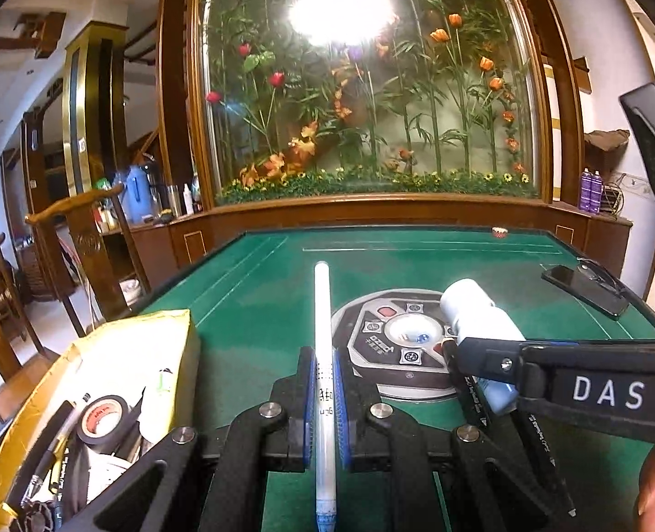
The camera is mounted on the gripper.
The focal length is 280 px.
> Which is nearer in depth, the surface at [224, 441] or the surface at [184, 107]?
surface at [224, 441]
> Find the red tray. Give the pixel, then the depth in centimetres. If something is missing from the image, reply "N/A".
N/A
> Where in the image can you see a yellow box? If something is missing from the image, reply "N/A".
[110, 359]
> Which has the larger distance to the camera, the surface at [346, 272] or the surface at [341, 392]?
surface at [346, 272]
> Is it the case that the surface at [544, 318] is closer to the camera than the long white pen? Reply YES or NO. If something is missing from the image, reply "N/A".
NO.
